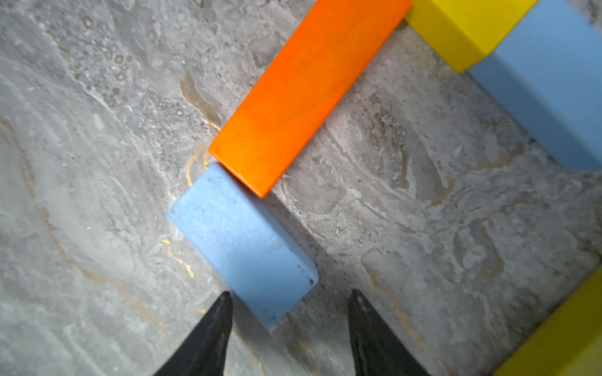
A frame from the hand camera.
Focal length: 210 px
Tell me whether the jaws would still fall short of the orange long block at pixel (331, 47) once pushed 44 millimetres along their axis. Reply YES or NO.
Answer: NO.
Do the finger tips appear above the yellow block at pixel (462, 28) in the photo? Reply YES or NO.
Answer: NO.
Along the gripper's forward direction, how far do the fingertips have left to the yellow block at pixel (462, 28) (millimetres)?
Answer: About 30 millimetres, forward only.
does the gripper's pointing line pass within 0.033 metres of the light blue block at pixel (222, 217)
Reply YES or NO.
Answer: NO.
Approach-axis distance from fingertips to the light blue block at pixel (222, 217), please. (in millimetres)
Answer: 5 millimetres from the fingertips.
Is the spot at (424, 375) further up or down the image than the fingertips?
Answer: The spot at (424, 375) is further down in the image.
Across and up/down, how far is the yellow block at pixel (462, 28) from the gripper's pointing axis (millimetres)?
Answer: Move 61 millimetres right and 101 millimetres up.
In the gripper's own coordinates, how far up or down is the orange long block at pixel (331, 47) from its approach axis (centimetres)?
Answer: Go 9.5 centimetres up.
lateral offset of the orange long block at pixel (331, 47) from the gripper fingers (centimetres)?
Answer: Should be 1.3 centimetres right.
